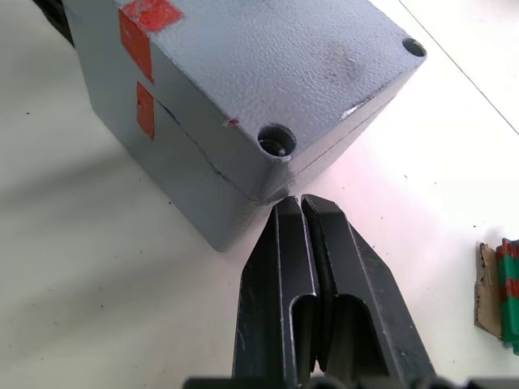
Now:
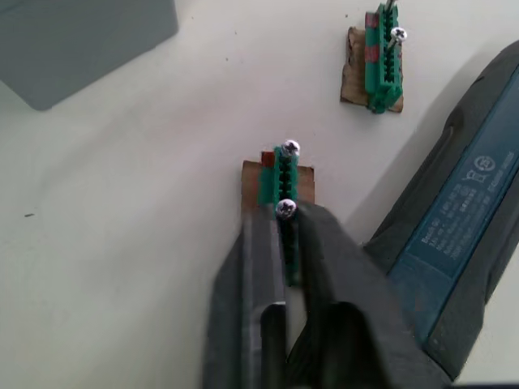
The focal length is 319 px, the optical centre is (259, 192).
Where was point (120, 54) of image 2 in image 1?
hidden
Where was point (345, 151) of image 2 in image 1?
out of view
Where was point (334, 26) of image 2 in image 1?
[465, 235]
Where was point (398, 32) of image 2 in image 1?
out of view
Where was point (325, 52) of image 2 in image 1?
[459, 262]
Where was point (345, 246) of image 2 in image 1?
on the gripper
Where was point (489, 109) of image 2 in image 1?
out of view
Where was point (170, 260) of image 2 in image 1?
out of view
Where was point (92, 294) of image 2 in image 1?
out of view
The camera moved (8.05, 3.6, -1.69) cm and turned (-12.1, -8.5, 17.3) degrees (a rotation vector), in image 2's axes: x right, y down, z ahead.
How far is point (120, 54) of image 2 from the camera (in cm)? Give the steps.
In image 1: hidden, so can't triangulate
Estimated depth ≈ 13.0 cm
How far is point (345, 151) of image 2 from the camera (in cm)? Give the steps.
In image 1: out of view, so can't triangulate
Estimated depth ≈ 12.9 cm
